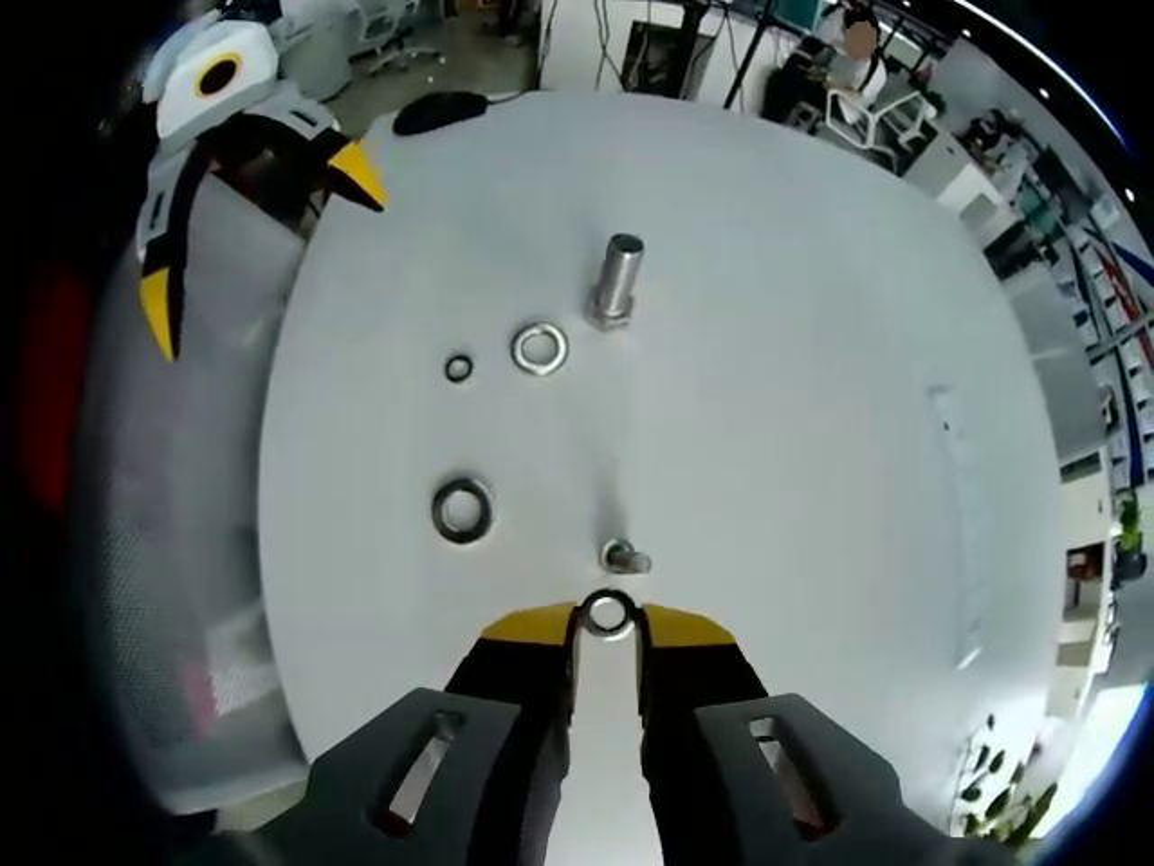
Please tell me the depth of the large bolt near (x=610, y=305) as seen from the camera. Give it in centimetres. ~21.8 centimetres
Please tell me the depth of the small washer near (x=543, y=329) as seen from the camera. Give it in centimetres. ~22.9 centimetres
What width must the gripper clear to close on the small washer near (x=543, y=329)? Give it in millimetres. ~33 millimetres
